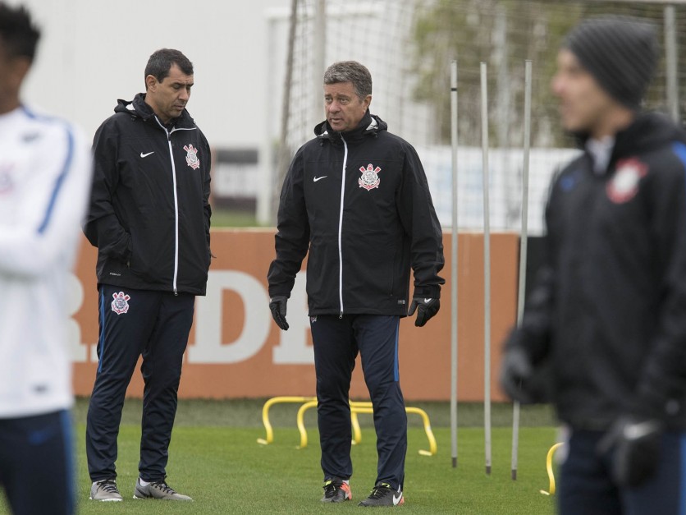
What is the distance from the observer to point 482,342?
2132 centimetres

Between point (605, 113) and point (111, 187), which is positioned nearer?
point (605, 113)

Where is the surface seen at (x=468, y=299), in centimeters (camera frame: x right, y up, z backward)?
(102, -34, -2129)

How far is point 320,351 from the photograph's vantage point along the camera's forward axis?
13296mm

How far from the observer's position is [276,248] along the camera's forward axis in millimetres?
13936

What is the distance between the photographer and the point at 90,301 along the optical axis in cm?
2066

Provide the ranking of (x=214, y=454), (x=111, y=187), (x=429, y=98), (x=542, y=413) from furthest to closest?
1. (x=429, y=98)
2. (x=542, y=413)
3. (x=214, y=454)
4. (x=111, y=187)

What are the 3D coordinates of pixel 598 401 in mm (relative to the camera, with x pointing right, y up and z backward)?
(575, -323, -5883)

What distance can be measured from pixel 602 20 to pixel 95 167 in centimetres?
677

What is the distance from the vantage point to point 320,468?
1595 cm

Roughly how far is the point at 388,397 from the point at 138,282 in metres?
1.36

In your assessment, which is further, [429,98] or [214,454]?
[429,98]

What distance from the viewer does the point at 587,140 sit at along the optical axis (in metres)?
6.22

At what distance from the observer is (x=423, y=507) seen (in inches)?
515

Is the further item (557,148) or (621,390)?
(557,148)

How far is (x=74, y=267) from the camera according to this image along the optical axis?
20331mm

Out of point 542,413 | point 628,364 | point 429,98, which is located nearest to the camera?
point 628,364

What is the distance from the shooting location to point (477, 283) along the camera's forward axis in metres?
21.3

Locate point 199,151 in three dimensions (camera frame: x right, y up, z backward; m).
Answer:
(-0.74, 0.55, -13.49)

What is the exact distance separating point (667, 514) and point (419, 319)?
754 centimetres

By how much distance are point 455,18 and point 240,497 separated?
26670 mm

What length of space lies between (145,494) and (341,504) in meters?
0.98

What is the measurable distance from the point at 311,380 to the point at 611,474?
1488cm
